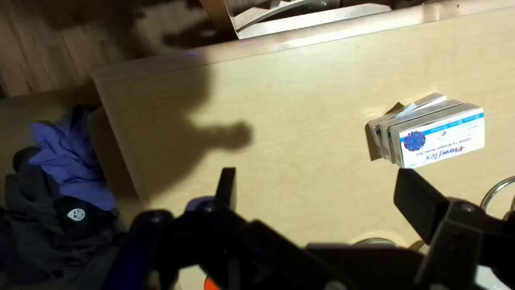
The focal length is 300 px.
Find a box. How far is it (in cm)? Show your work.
Pixel: (442, 135)
Edge pixels: (432, 113), (446, 159)
Apparent size = √((446 − 432)² + (159 − 113)²) = 48 px
Actual size ≈ 7.0 cm
Depth = focal length × actual size ÷ apparent size = 300 × 7.0 ÷ 48 = 43.8 cm
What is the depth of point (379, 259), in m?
0.09
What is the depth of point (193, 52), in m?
0.47
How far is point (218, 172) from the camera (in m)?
0.53
